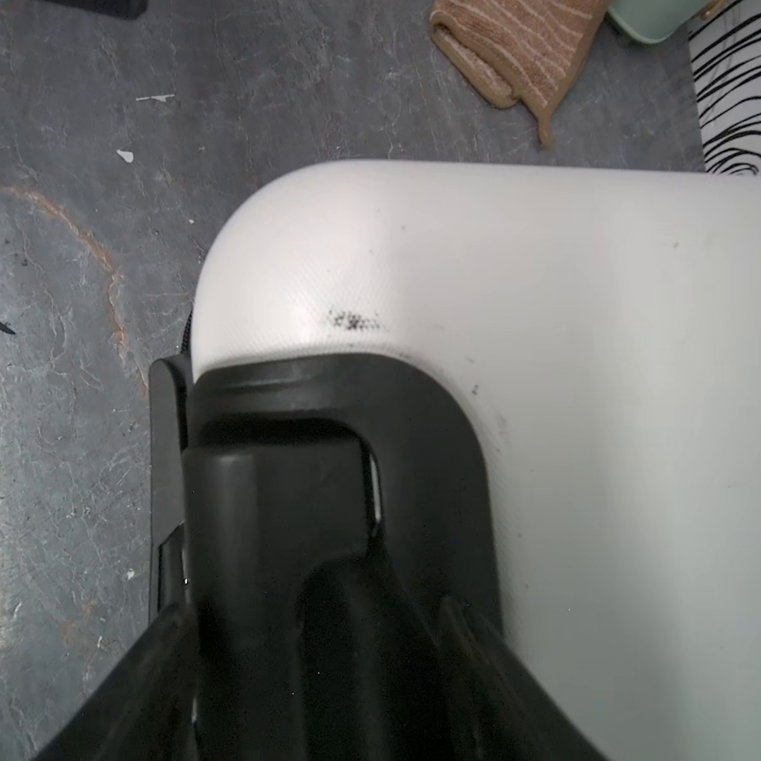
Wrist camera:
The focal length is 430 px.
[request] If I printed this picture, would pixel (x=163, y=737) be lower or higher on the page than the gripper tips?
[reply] Lower.
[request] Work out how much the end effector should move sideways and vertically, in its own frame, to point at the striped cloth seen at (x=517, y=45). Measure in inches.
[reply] 7 in to the right; 6 in up.
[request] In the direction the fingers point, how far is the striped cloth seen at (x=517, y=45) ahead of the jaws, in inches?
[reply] 15 in.
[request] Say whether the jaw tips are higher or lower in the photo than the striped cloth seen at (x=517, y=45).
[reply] Lower.
